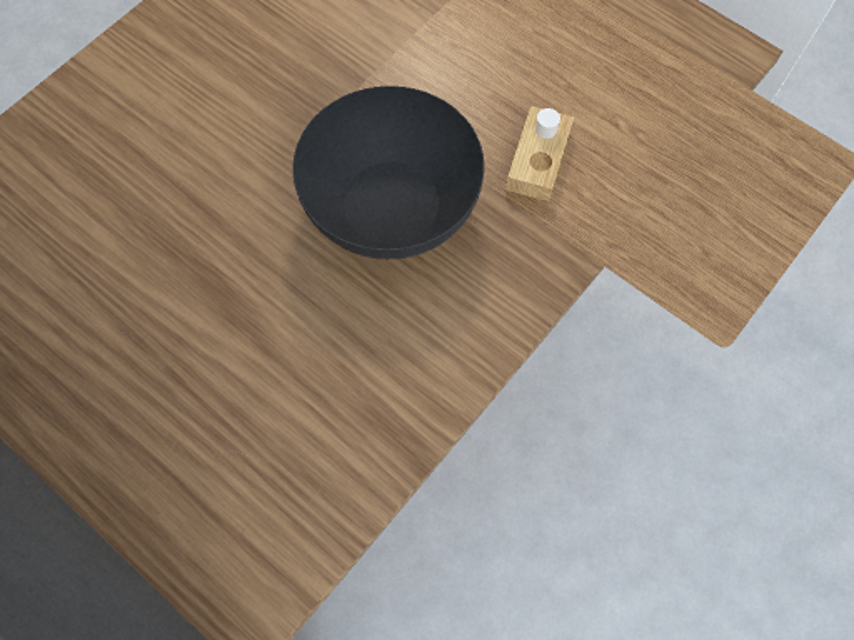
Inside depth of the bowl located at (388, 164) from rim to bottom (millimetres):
93 mm
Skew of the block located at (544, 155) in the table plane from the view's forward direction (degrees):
17°
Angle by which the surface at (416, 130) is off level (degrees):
53°
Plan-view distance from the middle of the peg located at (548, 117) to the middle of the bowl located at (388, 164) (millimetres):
231 mm
